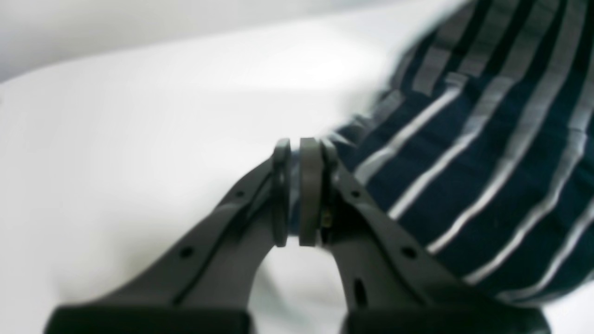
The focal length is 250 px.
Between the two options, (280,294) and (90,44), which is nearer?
(280,294)

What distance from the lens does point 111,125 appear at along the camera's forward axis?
0.972 feet

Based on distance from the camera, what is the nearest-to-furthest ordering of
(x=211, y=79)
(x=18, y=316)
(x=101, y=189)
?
1. (x=18, y=316)
2. (x=101, y=189)
3. (x=211, y=79)

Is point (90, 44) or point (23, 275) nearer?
point (23, 275)

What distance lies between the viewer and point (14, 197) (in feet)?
0.772

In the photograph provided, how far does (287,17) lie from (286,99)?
27.6 cm

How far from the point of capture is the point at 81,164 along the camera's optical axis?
258mm

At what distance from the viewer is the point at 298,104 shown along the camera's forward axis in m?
0.301

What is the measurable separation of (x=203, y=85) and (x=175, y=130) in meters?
0.090

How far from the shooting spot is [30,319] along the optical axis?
0.550ft

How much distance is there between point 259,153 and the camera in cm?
25.3

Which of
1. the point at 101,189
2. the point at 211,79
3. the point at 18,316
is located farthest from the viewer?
the point at 211,79

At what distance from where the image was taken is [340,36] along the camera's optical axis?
41.5cm

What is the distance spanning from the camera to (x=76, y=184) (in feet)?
0.794

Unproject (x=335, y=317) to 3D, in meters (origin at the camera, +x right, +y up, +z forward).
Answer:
(0.023, -0.103, 0.175)

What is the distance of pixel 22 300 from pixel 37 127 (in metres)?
0.228

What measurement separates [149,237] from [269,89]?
0.215m

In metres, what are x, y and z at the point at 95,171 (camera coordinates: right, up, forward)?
(-0.207, -0.002, 0.251)

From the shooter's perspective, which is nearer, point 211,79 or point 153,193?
point 153,193

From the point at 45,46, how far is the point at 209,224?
564 millimetres

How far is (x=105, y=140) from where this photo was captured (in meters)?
0.280

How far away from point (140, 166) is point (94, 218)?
0.060 metres

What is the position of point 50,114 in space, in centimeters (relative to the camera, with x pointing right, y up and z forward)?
(-32.2, 7.0, 31.7)
